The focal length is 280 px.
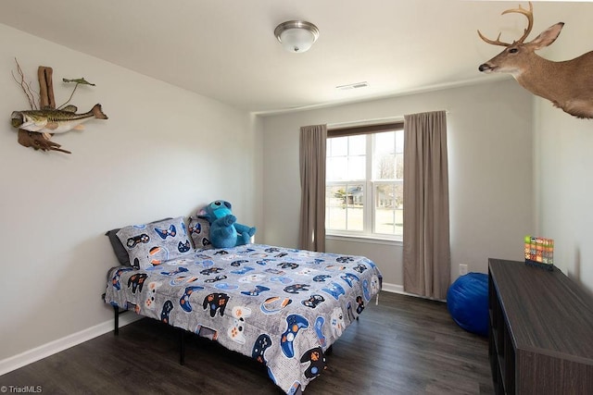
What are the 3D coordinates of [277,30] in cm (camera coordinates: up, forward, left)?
(124, 206, 14)

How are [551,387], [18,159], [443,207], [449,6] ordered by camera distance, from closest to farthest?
[551,387]
[449,6]
[18,159]
[443,207]

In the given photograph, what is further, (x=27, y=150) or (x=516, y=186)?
(x=516, y=186)

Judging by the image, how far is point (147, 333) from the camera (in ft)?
8.57

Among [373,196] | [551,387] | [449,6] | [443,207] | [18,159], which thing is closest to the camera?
[551,387]

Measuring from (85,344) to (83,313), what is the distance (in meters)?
0.26

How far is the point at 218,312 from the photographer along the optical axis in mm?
1889

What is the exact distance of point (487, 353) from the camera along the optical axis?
2.24 m

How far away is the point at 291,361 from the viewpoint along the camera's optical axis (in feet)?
5.08

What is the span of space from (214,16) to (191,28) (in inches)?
10.3

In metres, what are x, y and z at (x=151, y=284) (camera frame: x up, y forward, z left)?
(-0.71, 2.26, 1.18)

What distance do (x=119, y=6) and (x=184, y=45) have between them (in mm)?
555

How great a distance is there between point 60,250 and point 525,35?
364 centimetres

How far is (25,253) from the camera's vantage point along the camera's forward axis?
2160mm

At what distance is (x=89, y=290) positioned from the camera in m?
2.53

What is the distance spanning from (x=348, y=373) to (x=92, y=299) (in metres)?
2.35

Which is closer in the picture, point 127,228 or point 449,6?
point 449,6

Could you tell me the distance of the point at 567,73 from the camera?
1488mm

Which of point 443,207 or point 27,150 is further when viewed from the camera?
point 443,207

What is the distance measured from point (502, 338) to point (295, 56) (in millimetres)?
2574

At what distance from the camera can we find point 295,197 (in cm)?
435

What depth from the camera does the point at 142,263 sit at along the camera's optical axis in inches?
99.6

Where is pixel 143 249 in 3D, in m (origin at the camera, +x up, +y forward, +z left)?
(-0.48, 2.58, 1.43)
